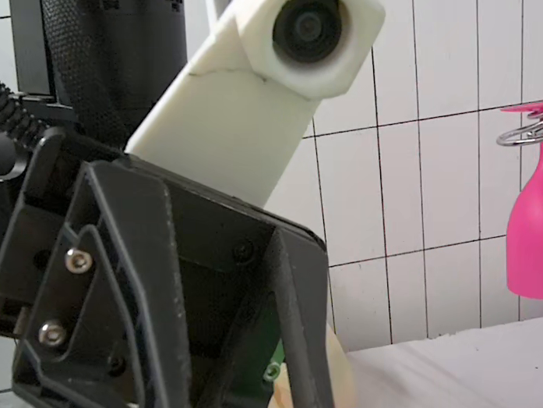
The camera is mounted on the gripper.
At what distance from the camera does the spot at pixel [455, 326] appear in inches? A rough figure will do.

29 in.

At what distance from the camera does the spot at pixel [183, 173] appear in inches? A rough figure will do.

7 in.

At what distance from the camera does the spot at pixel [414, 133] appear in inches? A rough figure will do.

26 in.

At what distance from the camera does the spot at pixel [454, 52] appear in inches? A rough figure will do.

26 in.

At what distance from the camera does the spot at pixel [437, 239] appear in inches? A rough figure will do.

28 in.

